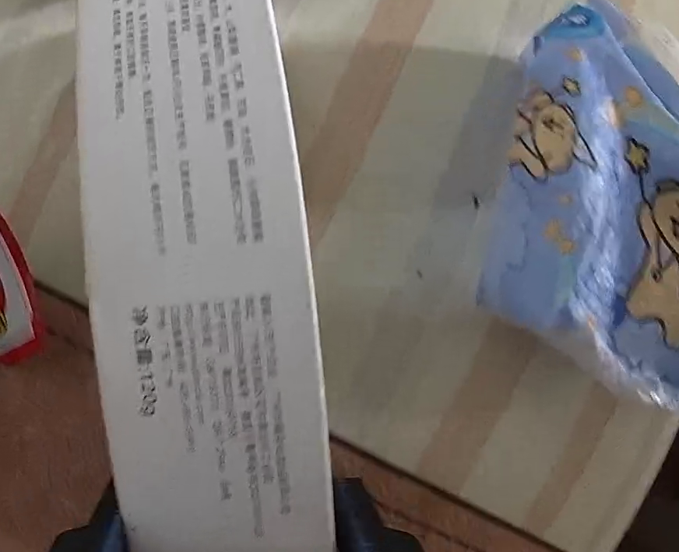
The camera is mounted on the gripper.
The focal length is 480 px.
farther from viewpoint the long white box located at [206, 304] vs the striped cloth located at [394, 110] ... The striped cloth
point [393, 256] depth (from camera) ... 18.1 cm
point [561, 512] depth ... 17.8 cm
camera range to point [420, 78] ... 18.5 cm
depth at point [402, 242] ... 18.1 cm
point [262, 370] z distance from camera ... 9.5 cm
depth at point [485, 438] ... 17.8 cm
depth to point [378, 13] ... 18.8 cm
